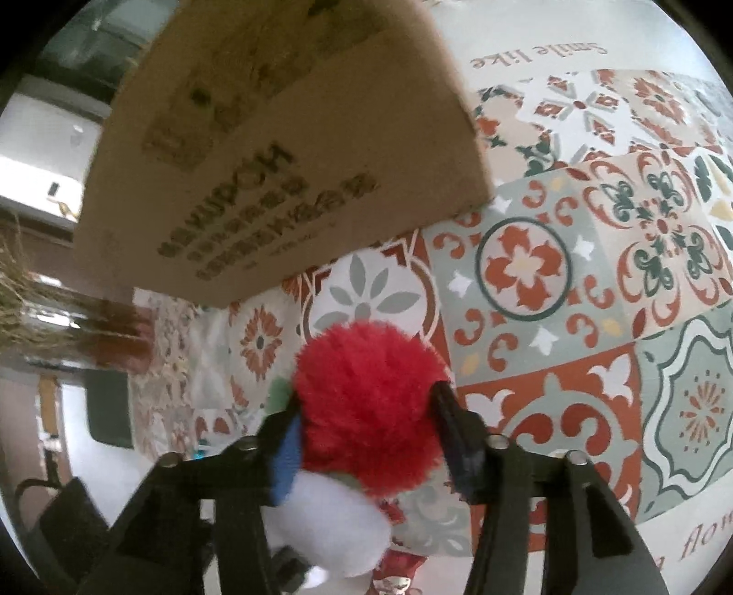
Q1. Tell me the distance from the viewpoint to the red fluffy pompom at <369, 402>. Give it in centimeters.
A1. 9.8 centimeters

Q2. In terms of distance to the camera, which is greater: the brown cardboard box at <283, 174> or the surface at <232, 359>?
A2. the surface at <232, 359>

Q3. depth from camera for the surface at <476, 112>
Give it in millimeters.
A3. 149 millimeters

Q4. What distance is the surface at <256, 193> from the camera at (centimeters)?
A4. 10.3 centimeters

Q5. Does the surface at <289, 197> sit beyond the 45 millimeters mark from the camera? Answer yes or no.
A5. yes

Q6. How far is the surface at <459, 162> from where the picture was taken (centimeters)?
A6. 10.0 centimeters

